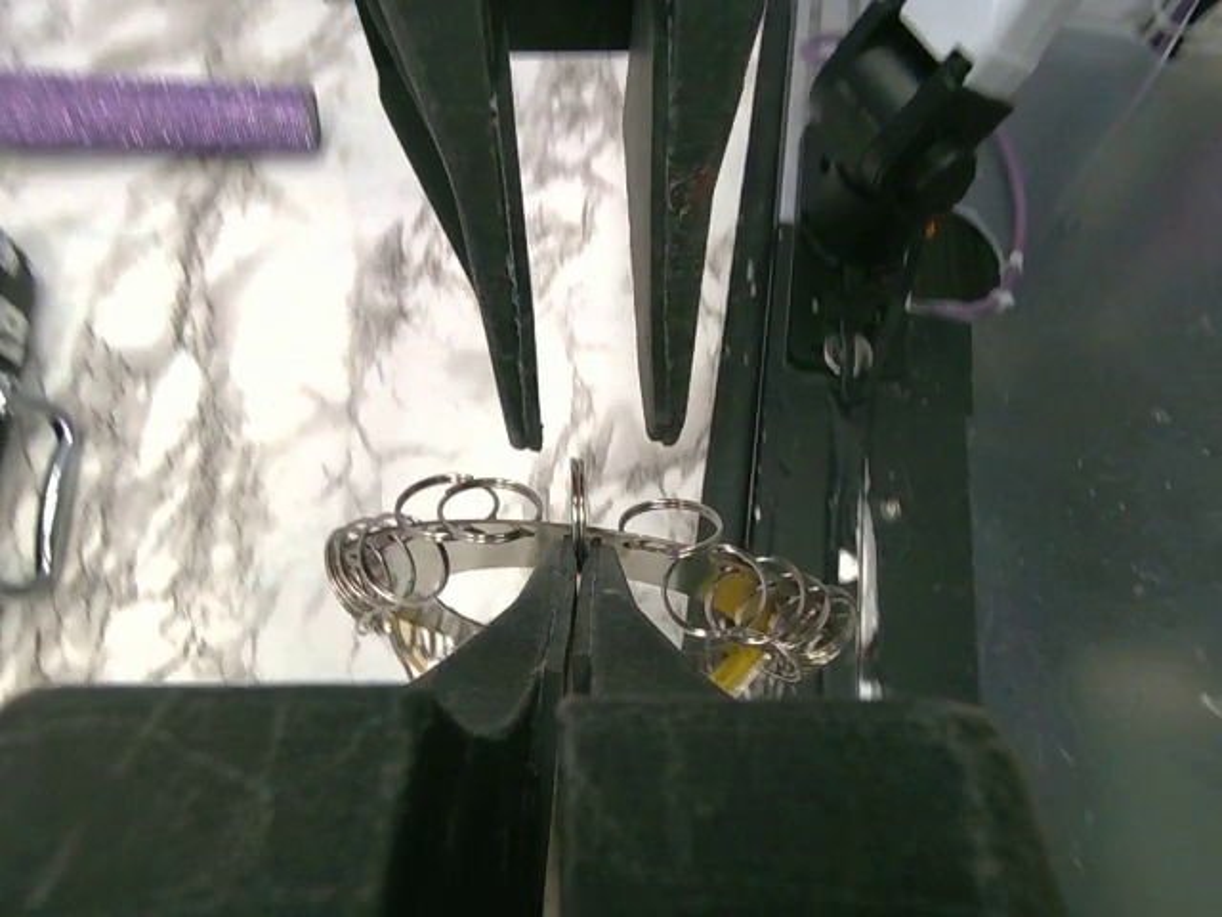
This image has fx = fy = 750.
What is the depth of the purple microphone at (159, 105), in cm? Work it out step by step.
True span ≈ 3.9 cm
Opposite edges: (159, 150), (160, 80)
Span in pixels = √((160 − 159)² + (150 − 80)²) = 70 px
Distance from the camera = focal length × true span ÷ span in pixels = 750 × 3.9 ÷ 70 = 41.8 cm
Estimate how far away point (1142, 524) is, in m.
0.42
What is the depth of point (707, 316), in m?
0.46
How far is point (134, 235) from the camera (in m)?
0.44
